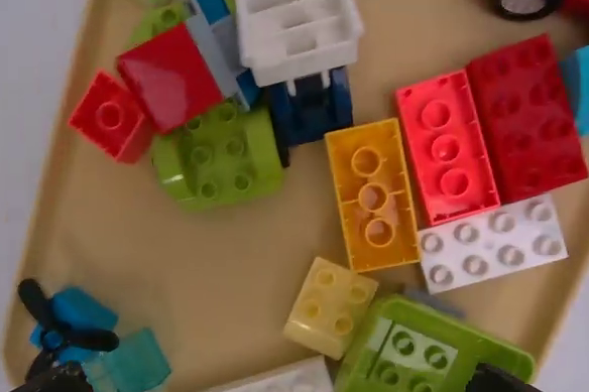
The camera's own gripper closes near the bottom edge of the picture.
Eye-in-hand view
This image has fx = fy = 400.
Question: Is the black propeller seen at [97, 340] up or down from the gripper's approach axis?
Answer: Down.

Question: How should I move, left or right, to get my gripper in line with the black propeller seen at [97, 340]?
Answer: Left.

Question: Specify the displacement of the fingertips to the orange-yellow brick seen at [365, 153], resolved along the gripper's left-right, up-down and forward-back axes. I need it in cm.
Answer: Right 4.1 cm, up 3.0 cm, forward 11.0 cm.

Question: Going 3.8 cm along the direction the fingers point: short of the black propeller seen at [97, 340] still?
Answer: Yes.

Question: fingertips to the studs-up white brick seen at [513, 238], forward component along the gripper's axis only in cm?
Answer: 9.6 cm.

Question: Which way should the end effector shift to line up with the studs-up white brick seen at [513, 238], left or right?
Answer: Right.

